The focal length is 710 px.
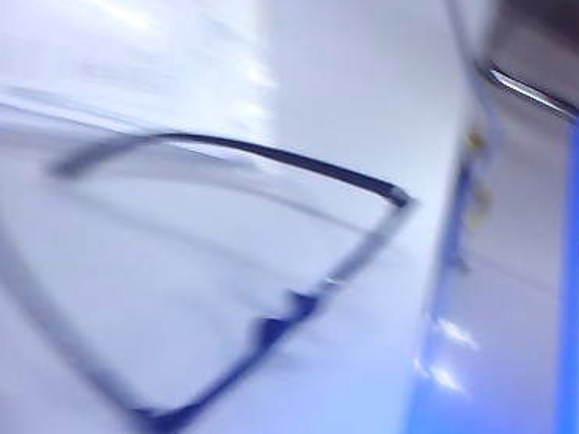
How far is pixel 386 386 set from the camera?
0.313 m

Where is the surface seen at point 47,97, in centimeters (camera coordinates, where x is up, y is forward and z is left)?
(5.3, 31.6, 10.6)

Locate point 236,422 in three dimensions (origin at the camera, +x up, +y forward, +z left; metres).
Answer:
(-0.081, 0.284, 0.021)

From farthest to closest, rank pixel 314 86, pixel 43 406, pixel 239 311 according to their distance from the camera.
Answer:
pixel 314 86, pixel 239 311, pixel 43 406

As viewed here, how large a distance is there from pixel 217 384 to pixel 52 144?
12.5 cm

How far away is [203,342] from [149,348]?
0.022 meters

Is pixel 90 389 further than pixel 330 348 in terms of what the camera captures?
No

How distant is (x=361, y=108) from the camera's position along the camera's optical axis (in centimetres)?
38.7

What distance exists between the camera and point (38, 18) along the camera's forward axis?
332mm

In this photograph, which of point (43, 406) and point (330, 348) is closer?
point (43, 406)

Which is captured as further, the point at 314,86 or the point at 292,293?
the point at 314,86

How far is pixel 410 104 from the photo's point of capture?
40.3 centimetres

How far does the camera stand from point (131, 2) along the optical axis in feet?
1.164

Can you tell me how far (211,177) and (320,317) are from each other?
8.2cm

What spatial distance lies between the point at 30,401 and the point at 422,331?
171 mm

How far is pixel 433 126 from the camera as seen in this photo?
40.1 cm

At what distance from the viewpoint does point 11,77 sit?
0.314m

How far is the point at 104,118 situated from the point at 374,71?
6.31 inches

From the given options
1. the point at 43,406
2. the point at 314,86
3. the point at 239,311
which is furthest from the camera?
the point at 314,86

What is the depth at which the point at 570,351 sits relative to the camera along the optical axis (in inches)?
14.49

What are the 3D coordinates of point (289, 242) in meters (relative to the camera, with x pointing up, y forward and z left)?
(-0.012, 0.332, 0.000)

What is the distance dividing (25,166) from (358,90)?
0.181m

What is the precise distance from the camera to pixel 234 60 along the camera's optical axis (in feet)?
1.195
